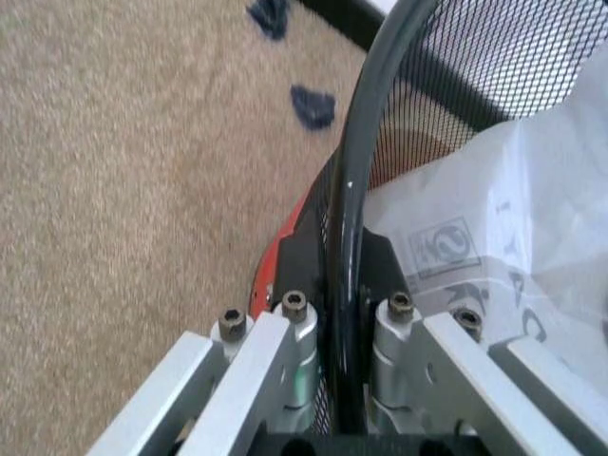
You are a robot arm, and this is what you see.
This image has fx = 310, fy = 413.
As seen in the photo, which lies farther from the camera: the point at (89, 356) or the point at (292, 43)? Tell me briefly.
That would be the point at (292, 43).
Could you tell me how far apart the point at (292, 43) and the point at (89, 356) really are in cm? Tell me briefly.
I get 33.9cm.
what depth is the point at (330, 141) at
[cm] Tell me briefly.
It's roughly 40.1cm from the lens.
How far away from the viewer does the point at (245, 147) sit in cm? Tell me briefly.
Close to 35.3cm.
